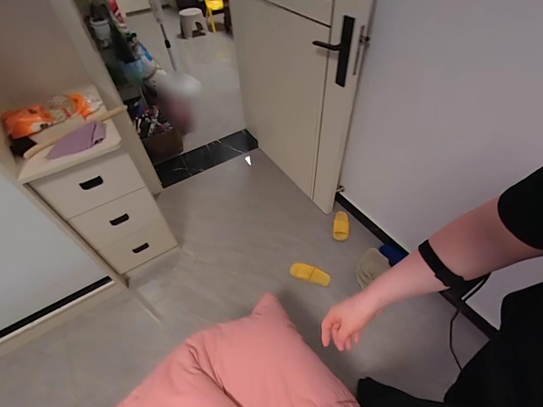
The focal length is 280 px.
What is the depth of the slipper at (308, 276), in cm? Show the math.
Edges: (290, 267), (330, 279)
Actual size across the view: about 21.9 cm
Size in pixels = sqrt((330 - 290)^2 + (279 - 267)^2) = 42 px
Distance = focal length * actual size / size in pixels = 280 * 21.9 / 42 = 146.0 cm
